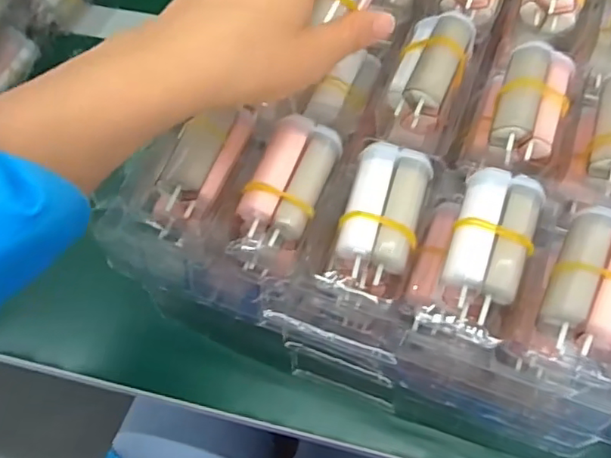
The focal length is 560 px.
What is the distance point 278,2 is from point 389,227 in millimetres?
113

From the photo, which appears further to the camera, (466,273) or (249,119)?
(249,119)

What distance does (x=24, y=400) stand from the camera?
99.5cm

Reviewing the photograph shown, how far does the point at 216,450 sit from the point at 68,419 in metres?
0.632

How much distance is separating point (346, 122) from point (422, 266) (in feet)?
0.342

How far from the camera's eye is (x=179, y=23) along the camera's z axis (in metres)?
0.233

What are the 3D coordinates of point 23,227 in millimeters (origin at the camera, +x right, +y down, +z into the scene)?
(-99, -1, 197)

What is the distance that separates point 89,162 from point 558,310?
210 mm

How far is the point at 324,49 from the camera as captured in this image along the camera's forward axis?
10.28 inches

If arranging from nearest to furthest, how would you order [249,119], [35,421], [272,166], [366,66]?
[272,166] → [249,119] → [366,66] → [35,421]

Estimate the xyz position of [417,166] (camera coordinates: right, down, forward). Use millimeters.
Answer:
(55, -31, 279)

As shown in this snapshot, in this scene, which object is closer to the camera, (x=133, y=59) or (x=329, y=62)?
(x=133, y=59)

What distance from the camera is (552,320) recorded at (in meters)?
0.249

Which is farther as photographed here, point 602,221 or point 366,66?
point 366,66

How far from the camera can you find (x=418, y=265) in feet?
0.998

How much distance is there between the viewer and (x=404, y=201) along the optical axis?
10.74 inches

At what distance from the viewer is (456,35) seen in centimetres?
31.9

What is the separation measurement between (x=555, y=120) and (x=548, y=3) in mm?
90

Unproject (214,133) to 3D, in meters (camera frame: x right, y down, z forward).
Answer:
(-0.048, -0.051, 0.298)

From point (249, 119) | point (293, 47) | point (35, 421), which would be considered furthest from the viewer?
point (35, 421)

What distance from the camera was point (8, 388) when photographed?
3.220ft

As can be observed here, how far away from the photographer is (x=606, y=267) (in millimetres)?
250

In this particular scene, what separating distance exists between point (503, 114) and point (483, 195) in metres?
0.052
